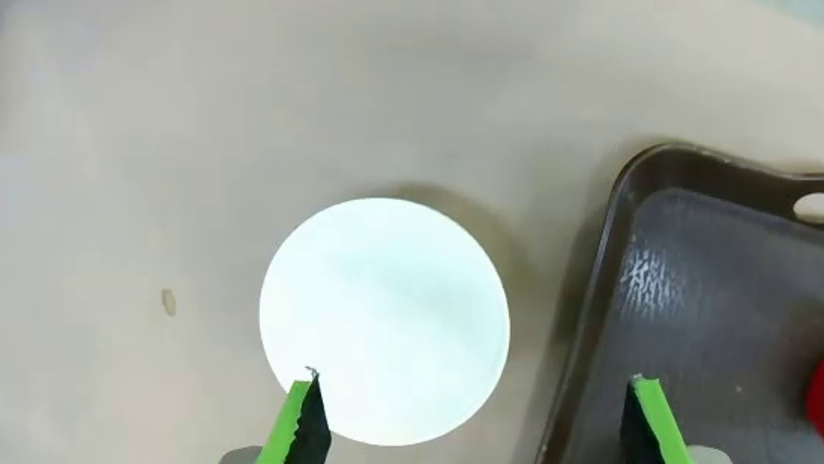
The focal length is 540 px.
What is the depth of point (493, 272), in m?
0.226
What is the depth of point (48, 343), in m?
0.311
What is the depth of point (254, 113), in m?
0.276
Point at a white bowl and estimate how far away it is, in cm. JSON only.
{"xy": [381, 296], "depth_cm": 23.2}
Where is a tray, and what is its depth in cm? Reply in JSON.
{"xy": [719, 296], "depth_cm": 26.5}
